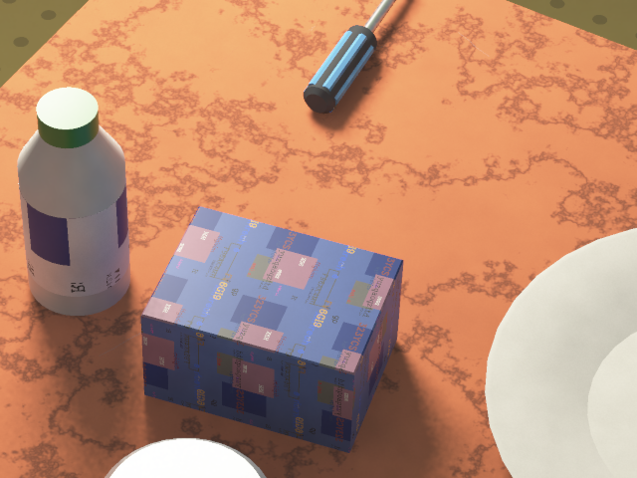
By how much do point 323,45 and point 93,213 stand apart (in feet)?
0.834

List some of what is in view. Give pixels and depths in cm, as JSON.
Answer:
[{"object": "box", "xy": [272, 328], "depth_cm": 106.6}]

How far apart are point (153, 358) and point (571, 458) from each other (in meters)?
0.211

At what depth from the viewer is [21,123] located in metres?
1.247

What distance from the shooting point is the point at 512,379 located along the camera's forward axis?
1.107m

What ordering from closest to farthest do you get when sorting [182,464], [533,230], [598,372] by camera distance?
[182,464] → [598,372] → [533,230]

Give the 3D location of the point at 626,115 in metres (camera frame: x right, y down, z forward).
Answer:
(0.177, -0.071, 1.267)

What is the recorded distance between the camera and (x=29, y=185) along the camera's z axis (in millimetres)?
1093

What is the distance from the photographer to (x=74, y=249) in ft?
3.651

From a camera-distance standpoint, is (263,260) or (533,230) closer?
(263,260)

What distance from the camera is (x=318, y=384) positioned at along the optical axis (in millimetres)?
1062

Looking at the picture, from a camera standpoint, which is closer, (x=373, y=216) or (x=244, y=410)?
(x=244, y=410)

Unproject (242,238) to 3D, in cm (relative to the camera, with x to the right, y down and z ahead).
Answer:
(-3.8, 0.0, 110.6)

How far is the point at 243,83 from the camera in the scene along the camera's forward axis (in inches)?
50.24

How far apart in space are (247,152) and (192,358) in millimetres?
191

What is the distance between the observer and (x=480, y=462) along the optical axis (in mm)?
1091

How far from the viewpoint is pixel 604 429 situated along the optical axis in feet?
3.616

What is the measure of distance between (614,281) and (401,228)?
0.121 m
